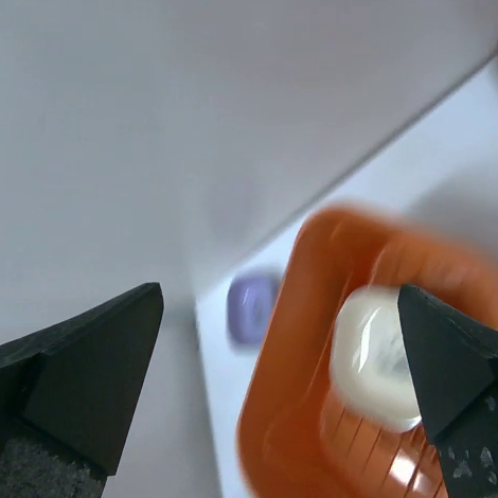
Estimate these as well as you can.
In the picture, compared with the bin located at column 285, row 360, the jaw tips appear higher.
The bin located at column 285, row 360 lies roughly 17 in from the fingertips.
